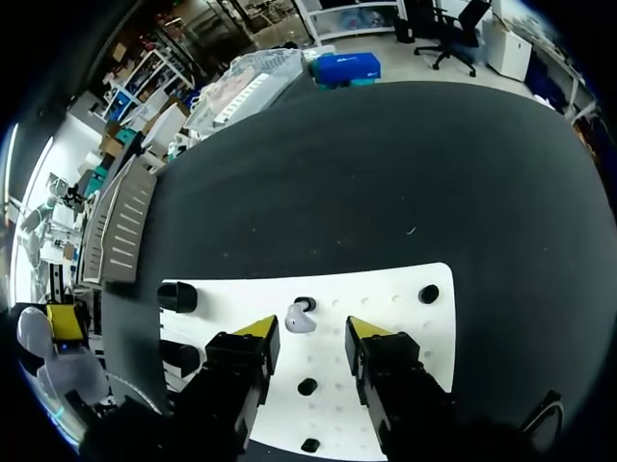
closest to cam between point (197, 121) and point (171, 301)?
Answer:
Point (171, 301)
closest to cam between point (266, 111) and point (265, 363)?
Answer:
Point (265, 363)
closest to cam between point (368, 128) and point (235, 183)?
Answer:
Point (368, 128)
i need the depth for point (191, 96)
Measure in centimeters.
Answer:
203.3 cm
